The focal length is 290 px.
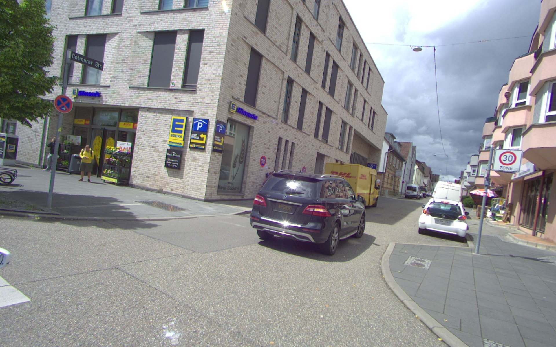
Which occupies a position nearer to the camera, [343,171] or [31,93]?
[31,93]

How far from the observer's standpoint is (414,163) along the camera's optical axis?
72.6m

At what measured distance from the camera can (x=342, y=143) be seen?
84.7 feet

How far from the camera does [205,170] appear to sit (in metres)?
11.7

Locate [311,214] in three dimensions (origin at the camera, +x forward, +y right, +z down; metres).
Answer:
(5.77, 0.65, 0.65)

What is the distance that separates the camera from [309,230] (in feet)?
18.4

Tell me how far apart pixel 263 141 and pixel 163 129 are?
15.8ft

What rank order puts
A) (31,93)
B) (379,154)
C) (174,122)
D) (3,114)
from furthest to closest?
(379,154) → (174,122) → (3,114) → (31,93)

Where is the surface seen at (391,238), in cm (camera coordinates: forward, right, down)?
(970, 380, 186)

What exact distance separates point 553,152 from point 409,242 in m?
6.71

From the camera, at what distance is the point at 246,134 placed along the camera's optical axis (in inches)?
545

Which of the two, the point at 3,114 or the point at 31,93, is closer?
the point at 31,93

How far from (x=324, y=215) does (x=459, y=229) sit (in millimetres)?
7619

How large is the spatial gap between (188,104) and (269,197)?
7897mm

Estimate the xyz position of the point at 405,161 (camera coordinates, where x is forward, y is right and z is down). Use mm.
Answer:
(61952, 27397, -4085)

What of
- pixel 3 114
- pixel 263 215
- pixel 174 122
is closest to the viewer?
pixel 263 215

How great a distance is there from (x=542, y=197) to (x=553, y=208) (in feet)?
5.13

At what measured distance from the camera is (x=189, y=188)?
1199cm

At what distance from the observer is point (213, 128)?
11674 mm

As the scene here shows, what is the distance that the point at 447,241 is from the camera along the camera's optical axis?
10337 millimetres

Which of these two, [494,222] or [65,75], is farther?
[494,222]

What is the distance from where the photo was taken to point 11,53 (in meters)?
5.98

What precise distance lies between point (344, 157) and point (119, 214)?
21.1 meters
